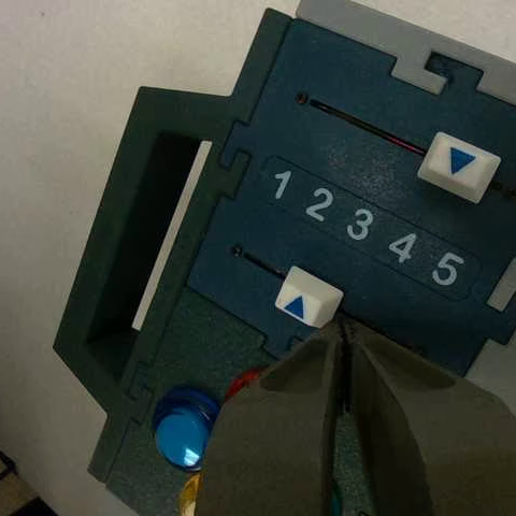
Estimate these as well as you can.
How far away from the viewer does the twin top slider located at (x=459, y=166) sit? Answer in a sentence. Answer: It's about 121mm away.
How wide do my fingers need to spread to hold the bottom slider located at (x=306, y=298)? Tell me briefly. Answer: 19mm or so.
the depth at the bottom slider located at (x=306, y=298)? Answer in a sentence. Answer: The bottom slider located at (x=306, y=298) sits about 140mm away.
